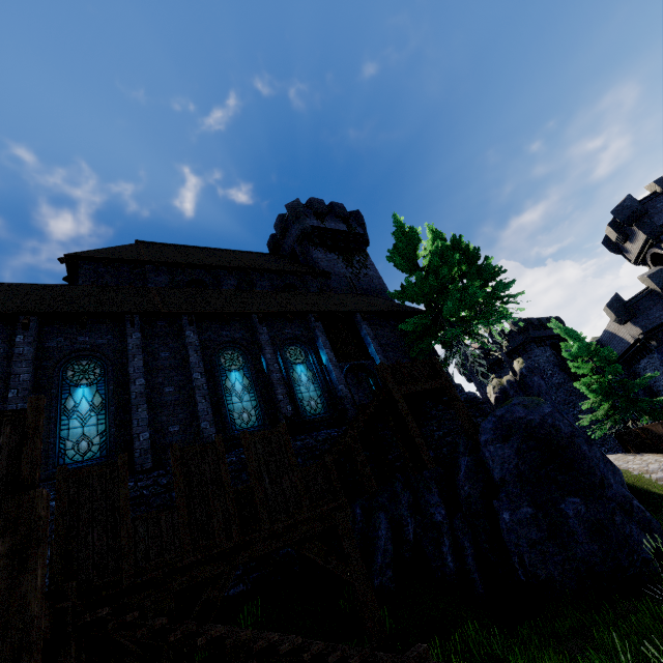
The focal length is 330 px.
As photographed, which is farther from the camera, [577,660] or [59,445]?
[59,445]

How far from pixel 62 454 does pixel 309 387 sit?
8636 mm

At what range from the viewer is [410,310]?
21.2 m

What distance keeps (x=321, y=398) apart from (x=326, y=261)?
1429 centimetres

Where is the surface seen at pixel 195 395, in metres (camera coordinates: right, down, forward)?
(-4.95, 2.32, 12.05)

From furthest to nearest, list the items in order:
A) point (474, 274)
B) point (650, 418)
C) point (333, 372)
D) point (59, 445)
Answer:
1. point (650, 418)
2. point (474, 274)
3. point (333, 372)
4. point (59, 445)

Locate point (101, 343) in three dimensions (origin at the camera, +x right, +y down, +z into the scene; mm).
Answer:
(-8338, 431, 11992)

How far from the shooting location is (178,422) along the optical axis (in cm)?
1154

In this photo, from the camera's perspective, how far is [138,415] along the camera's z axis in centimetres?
1071

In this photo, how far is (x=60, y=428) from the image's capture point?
10.1 m

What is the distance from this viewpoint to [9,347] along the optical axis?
1069 centimetres

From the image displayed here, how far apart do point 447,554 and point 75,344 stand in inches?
574

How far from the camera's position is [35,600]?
10.4ft

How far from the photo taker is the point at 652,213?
81.9ft

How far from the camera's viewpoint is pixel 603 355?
2389 cm

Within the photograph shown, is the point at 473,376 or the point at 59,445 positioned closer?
the point at 59,445

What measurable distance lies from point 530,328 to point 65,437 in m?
45.7

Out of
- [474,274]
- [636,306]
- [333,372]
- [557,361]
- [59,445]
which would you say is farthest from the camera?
[557,361]

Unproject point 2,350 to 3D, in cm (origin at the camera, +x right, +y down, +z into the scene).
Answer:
(-1046, 61, 1055)

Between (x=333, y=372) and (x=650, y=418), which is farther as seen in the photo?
(x=650, y=418)

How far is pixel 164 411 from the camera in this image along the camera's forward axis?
37.9ft

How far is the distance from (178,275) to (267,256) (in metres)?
9.35

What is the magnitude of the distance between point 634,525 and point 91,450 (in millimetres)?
17563
